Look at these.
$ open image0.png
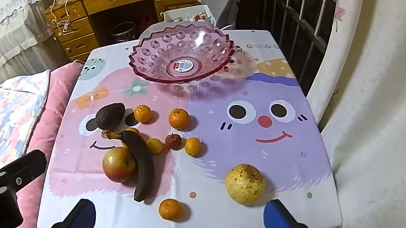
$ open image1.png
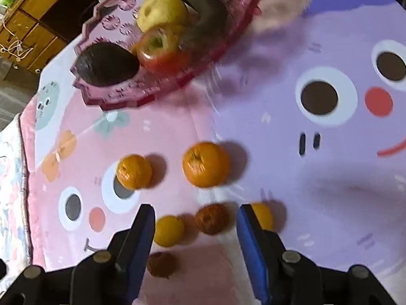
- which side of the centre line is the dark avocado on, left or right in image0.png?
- left
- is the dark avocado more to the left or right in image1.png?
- left
